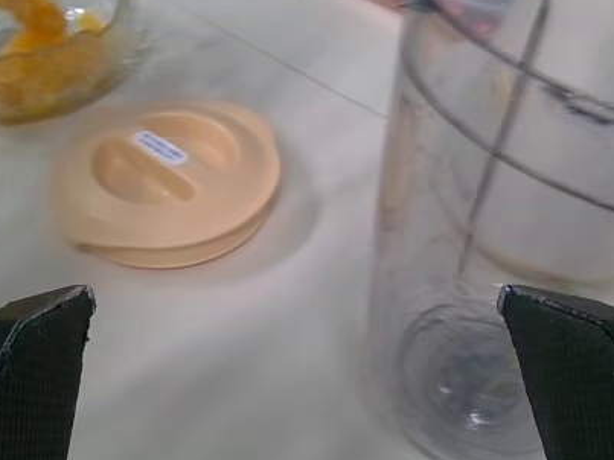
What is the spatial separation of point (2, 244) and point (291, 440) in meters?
0.188

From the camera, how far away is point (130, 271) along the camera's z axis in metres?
0.300

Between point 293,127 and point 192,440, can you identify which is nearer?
point 192,440

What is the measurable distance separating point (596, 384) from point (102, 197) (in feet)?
0.900

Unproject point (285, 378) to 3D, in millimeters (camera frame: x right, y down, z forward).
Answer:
(-10, 65, 260)

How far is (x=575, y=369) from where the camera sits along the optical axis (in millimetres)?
83

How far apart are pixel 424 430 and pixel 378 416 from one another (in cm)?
1.9

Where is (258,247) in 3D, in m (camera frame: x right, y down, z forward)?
(-0.026, 0.010, 0.319)

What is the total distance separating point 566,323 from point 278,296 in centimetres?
21.6

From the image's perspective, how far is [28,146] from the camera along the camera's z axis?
0.367 metres

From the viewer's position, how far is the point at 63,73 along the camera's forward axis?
14.94 inches

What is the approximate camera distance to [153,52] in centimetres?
45.8

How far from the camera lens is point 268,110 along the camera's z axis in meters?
0.412

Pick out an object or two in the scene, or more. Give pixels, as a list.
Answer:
- jar (532, 209)

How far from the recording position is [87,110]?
0.399 metres

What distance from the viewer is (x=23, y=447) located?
67mm

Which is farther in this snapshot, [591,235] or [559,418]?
[591,235]

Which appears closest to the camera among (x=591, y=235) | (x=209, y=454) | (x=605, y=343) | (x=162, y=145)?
(x=605, y=343)
